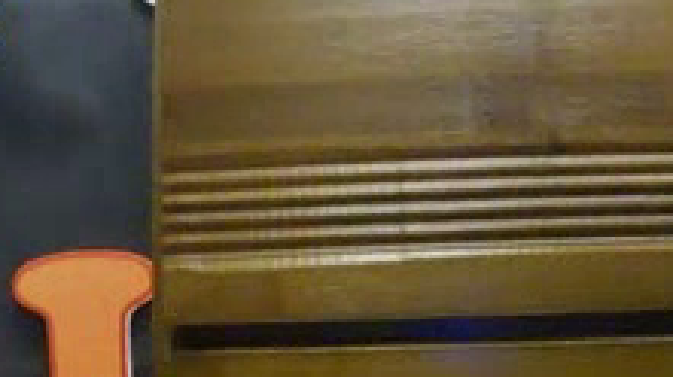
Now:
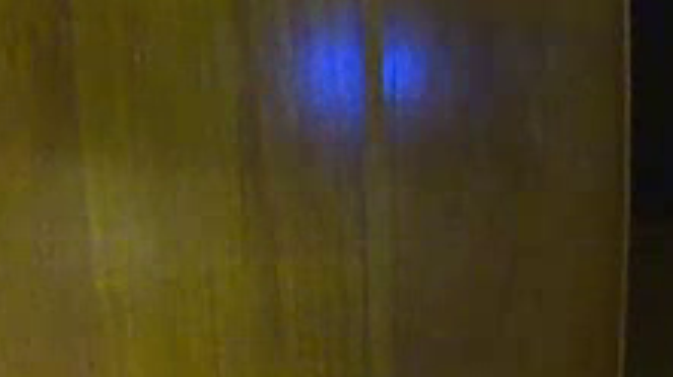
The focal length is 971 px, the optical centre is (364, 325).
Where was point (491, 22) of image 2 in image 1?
out of view
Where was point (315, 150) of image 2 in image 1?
out of view
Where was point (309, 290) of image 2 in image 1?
out of view
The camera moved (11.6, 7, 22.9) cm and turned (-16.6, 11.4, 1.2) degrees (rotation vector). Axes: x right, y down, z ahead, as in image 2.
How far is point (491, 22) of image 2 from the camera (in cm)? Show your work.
Match in image 1: out of view, so can't triangulate
Depth ≈ 11.4 cm
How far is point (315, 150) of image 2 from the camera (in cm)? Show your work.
Match in image 1: out of view, so can't triangulate
Depth ≈ 11.8 cm
